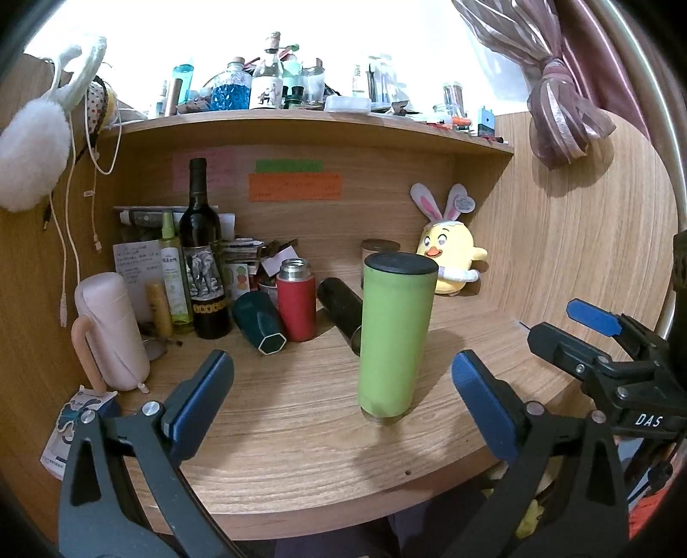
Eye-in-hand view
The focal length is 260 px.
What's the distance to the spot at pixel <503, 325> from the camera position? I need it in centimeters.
I'd say 46.7 centimeters.
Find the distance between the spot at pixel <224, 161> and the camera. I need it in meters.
About 0.487 meters from the camera.
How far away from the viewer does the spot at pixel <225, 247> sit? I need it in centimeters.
Approximately 44.6 centimeters.
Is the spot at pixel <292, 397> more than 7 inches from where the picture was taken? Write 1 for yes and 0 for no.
1
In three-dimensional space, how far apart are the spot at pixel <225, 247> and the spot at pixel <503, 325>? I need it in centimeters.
About 57.0 centimeters, straight-line.
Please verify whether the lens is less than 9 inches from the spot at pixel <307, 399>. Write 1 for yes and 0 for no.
0
